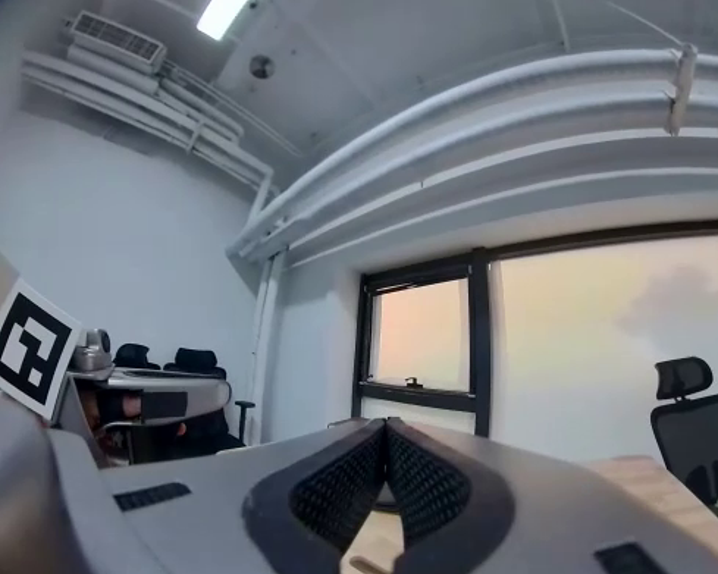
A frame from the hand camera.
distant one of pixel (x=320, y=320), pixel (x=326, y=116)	Pixel (x=326, y=116)
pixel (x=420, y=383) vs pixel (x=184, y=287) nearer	Pixel (x=420, y=383)
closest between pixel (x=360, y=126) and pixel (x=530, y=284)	Pixel (x=530, y=284)
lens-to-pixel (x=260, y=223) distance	4.9 feet
